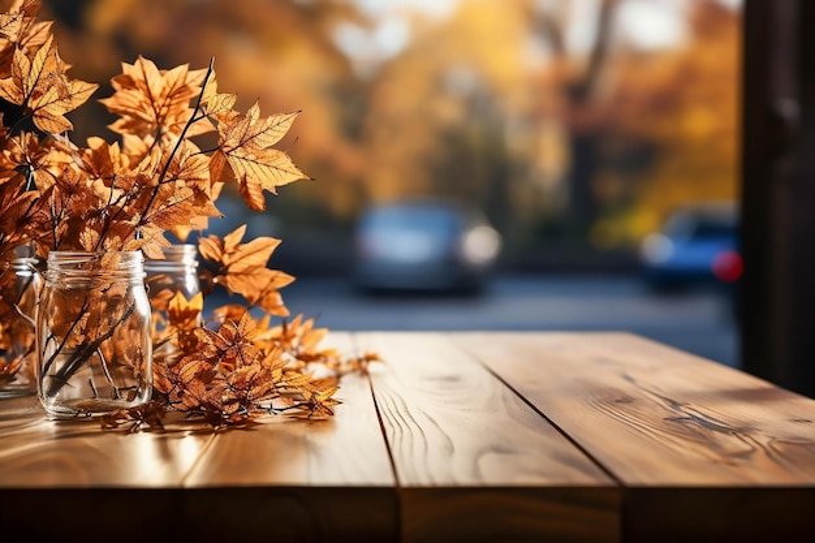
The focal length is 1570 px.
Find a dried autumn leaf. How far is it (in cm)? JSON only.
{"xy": [154, 99], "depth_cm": 132.3}
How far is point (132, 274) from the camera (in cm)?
123.1
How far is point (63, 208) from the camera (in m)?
1.25
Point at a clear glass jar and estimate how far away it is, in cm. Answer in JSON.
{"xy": [94, 334], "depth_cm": 122.8}
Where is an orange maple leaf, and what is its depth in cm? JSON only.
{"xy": [255, 154], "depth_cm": 123.1}
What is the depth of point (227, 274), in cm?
136.1
